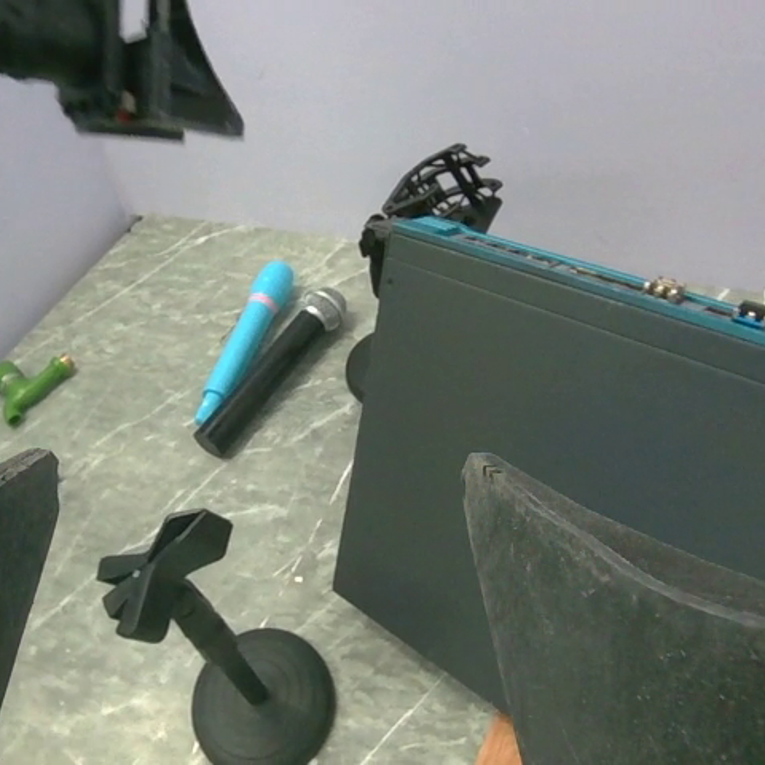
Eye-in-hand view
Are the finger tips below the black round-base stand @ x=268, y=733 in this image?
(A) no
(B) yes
A
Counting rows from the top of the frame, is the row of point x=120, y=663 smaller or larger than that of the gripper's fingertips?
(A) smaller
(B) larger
B
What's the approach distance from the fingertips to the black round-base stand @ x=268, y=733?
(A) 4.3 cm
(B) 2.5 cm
A
